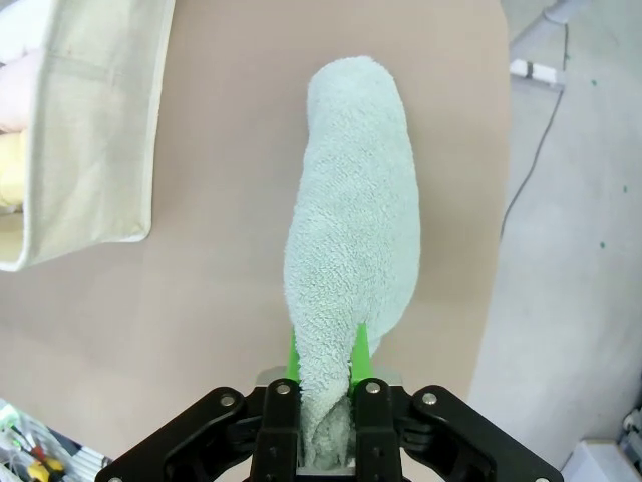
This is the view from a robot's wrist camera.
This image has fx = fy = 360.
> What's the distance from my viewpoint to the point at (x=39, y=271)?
0.355 m
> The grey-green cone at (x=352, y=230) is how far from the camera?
0.155 m
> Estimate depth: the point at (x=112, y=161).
0.249 m
